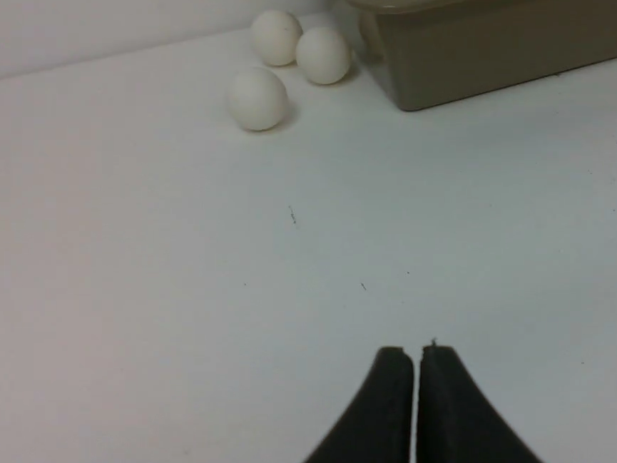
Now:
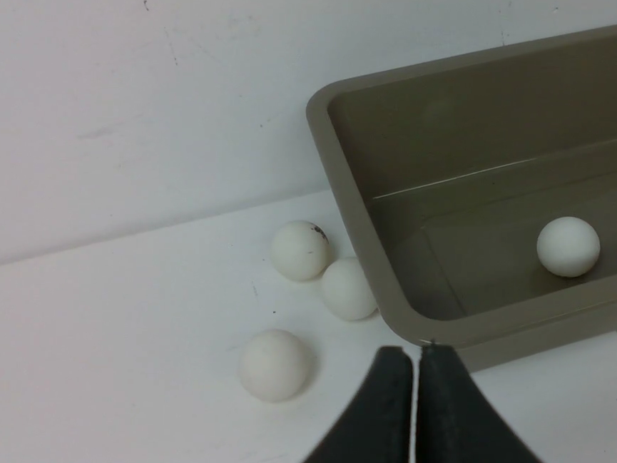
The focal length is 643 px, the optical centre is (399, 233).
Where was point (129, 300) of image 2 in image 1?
[125, 90]
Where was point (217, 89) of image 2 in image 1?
out of view
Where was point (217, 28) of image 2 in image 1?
out of view
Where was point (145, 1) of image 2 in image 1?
out of view
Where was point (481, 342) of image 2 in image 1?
[428, 16]
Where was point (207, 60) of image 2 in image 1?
out of view
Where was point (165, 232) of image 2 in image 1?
[153, 51]
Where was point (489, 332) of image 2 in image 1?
[435, 10]
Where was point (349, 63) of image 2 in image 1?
out of view
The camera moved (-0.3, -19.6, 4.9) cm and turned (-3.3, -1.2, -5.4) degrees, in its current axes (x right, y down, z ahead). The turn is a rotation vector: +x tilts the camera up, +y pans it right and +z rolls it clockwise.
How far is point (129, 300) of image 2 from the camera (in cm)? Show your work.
In image 1: (125, 90)
Lens distortion: small
With the camera's turn undone = (125, 90) rotated by (3.3, 1.2, 5.4) degrees = (153, 27)
Parallax in y = 27 - 300 = -273 px
Pixels from centre = 27 - 233 = -206 px
Depth = (focal length × move down - pixels from centre × move ahead) / parallax = (643 × (-19.6) - (-206) × 4.9) / (-273) = (-12602.8 - (-1009.4)) / (-273) = -11593.4 / (-273) = 42.5 cm
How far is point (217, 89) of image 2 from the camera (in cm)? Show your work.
In image 1: out of view, so can't triangulate
Depth ≈ 42.2 cm
